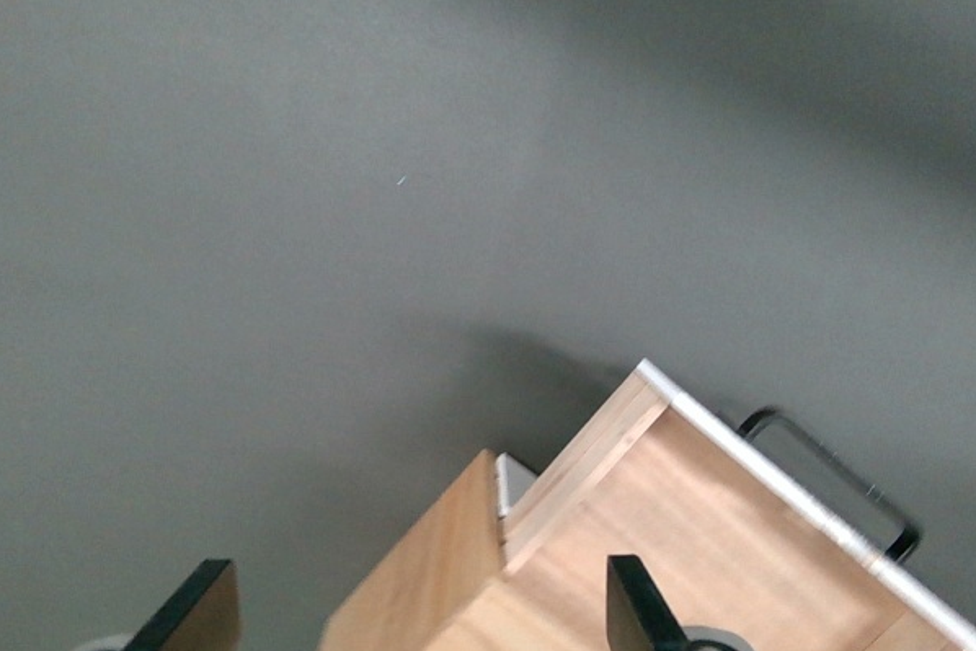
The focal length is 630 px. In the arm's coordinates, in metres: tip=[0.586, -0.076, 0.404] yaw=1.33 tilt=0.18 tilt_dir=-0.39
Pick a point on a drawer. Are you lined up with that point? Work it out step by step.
Drawer: at (738, 566)
Going straight down, the gripper lands at: (465, 306)
Offset right in the picture: about 0.216 m
Offset up in the picture: about -0.193 m
Picture right, in the arm's axes = (cos(yaw), sin(yaw)) = (cos(1.33), sin(1.33)) = (0.238, 0.971)
Picture up, in the arm's axes = (-sin(yaw), cos(yaw)) = (-0.971, 0.238)
Move = offset right * picture right + offset up * picture up = 0.216 * (0.238, 0.971) + (-0.193) * (-0.971, 0.238) = (0.239, 0.164) m
Goal = tip + move = (0.586, -0.076) + (0.239, 0.164) = (0.825, 0.088) m
Distance to move = sqrt(0.239^2 + 0.164^2) = 0.290 m
Lined up (within 0.02 m)? 0.290 >= 0.02, so no
